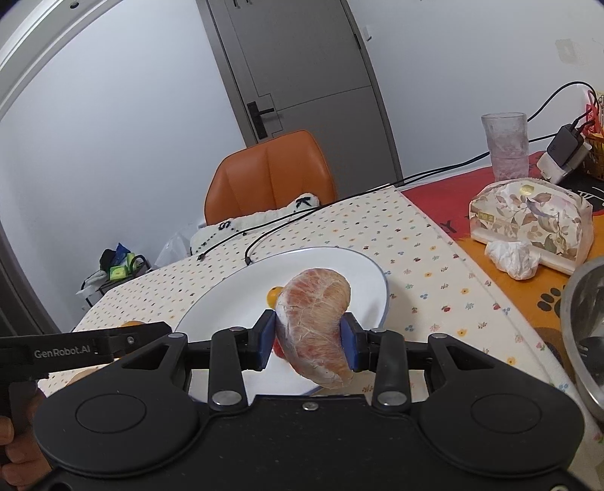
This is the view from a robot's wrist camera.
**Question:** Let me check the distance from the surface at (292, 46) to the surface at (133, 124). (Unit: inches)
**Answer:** 43.7 in

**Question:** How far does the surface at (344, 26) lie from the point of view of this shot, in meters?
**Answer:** 1.305 m

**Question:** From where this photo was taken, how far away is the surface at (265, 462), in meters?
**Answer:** 0.039 m

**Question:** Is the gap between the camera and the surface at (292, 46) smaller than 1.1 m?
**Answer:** no

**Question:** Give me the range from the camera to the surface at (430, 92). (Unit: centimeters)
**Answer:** 97.4 cm

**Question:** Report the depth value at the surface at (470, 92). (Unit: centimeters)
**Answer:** 73.1 cm

